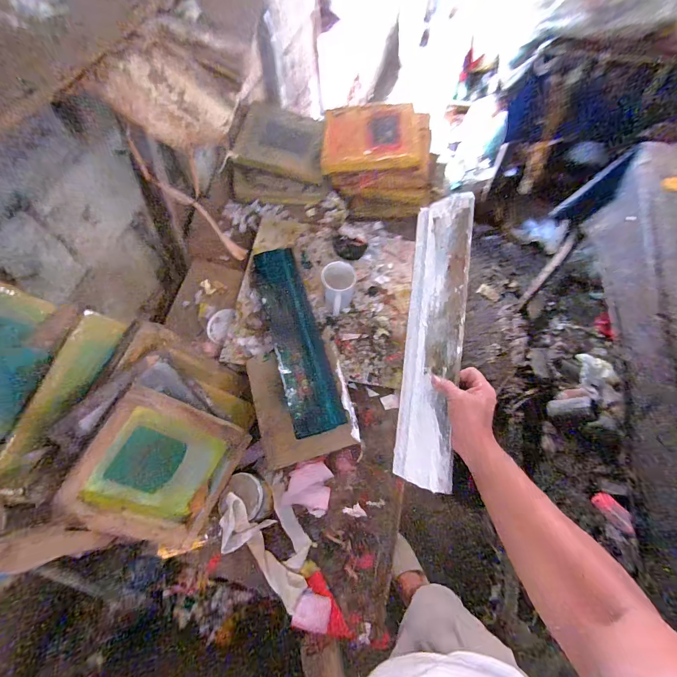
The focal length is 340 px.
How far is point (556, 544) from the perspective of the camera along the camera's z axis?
0.389 m

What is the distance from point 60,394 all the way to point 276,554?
52.6 centimetres

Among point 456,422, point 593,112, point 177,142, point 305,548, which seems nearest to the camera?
point 456,422

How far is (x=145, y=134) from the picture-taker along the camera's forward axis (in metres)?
0.613

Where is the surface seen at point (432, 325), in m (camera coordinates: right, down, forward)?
(0.165, -0.023, 0.593)

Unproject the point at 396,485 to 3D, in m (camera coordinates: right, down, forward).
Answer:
(0.122, 0.311, 0.710)

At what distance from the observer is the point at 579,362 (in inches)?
62.43

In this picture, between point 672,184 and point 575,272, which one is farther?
point 575,272

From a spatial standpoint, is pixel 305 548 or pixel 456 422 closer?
pixel 456 422

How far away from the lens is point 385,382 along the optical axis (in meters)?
0.806

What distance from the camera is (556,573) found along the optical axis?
0.375 meters

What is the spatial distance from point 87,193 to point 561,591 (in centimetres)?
112.1

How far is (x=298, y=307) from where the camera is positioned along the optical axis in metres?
0.824

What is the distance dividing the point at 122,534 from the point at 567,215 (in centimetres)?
156.5

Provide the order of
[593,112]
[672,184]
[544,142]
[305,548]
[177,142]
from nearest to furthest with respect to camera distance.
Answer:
[177,142], [305,548], [672,184], [593,112], [544,142]

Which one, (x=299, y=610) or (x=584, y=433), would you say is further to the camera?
(x=584, y=433)

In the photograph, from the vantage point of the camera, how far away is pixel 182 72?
54.2 cm

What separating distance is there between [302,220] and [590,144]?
4.248 feet

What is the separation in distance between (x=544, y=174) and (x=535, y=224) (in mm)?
277

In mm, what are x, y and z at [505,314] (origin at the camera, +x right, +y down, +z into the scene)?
(807, -117, 1622)

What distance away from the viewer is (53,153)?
689mm

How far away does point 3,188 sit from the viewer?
625 mm

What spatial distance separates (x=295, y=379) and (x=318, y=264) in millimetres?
366
